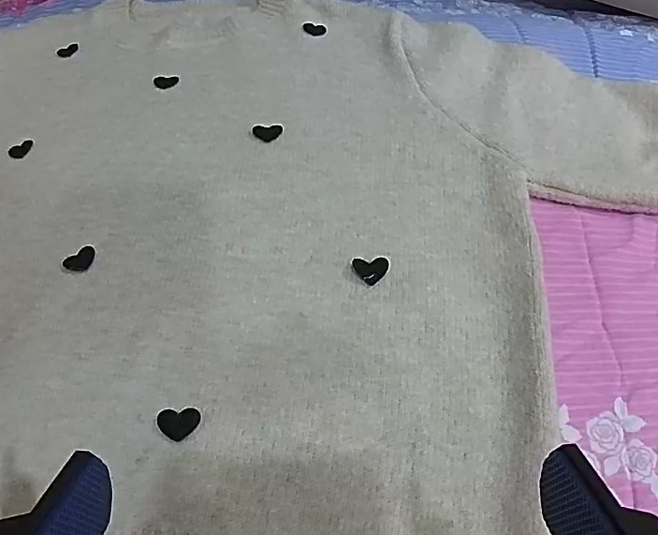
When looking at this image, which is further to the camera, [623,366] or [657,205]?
[657,205]

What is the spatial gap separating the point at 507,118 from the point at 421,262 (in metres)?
0.180

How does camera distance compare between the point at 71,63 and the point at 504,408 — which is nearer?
the point at 504,408

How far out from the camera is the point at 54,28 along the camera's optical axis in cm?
52.7

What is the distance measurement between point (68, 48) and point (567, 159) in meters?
0.472

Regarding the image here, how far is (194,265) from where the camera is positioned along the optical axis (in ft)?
1.144

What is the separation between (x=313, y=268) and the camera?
0.350 metres

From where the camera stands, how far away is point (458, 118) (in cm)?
45.0

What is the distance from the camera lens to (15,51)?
50.2 cm

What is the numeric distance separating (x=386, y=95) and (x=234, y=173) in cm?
15.3

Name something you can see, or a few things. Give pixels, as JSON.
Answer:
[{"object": "blue band", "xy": [651, 42]}]

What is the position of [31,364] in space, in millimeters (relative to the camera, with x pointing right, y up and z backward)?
(-171, -54, -297)

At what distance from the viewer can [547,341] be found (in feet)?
1.023

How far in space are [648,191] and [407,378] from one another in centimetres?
25.9

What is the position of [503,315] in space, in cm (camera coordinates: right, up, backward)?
(10.2, -2.7, -32.7)

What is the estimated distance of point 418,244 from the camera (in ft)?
1.202

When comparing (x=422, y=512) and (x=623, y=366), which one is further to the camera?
(x=623, y=366)

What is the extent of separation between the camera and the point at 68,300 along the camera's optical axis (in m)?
0.327
